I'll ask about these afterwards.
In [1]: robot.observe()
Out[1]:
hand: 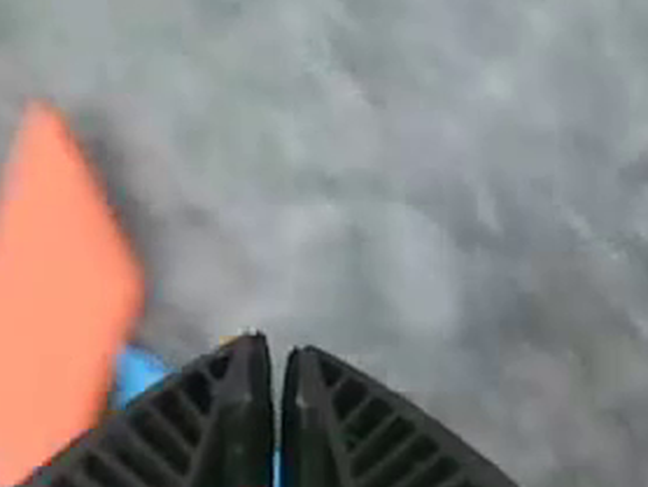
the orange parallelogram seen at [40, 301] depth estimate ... 17.9 centimeters
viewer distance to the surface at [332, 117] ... 19.3 centimeters
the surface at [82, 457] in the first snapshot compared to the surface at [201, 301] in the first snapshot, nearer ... The surface at [82, 457] in the first snapshot
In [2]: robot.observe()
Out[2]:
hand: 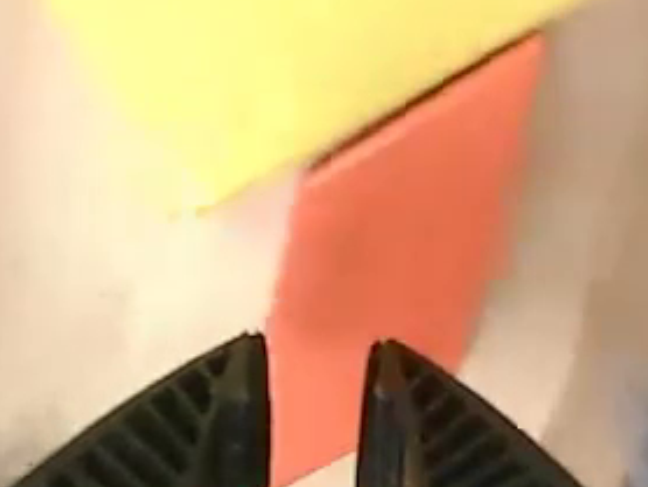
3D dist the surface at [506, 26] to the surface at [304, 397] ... 5.5 centimeters
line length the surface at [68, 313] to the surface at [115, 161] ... 2.3 centimeters
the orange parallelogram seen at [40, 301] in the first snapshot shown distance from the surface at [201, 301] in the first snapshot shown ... 2.8 centimeters
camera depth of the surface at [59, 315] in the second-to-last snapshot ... 18.0 centimeters
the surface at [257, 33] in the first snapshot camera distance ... 19.4 centimeters
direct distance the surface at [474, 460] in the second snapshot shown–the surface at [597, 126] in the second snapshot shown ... 4.8 centimeters
